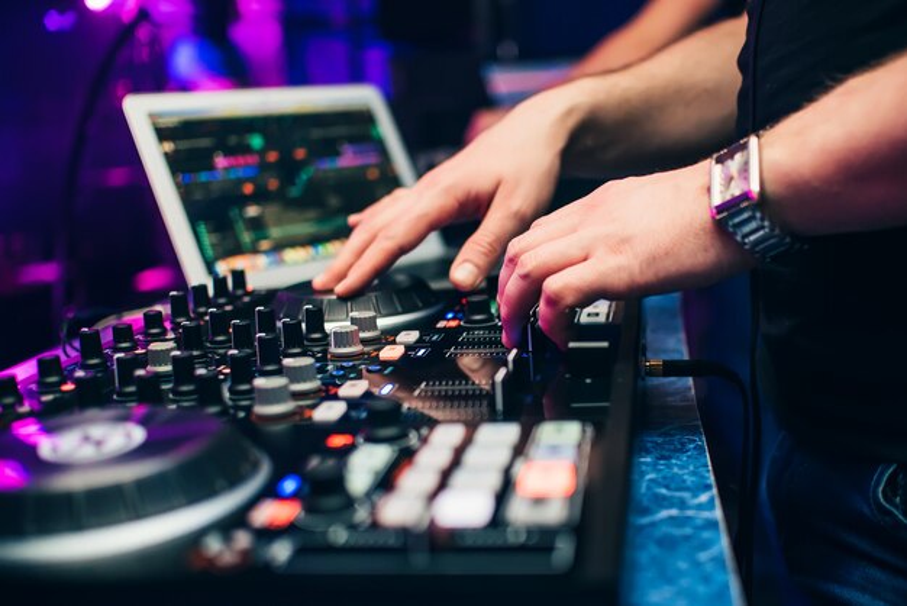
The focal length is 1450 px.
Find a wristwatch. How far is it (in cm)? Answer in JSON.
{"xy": [745, 202], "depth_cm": 92.0}
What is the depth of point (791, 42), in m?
1.08
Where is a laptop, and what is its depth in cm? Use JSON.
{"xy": [268, 174], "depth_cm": 134.0}
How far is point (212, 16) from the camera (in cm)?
153.2
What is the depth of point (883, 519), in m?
1.04
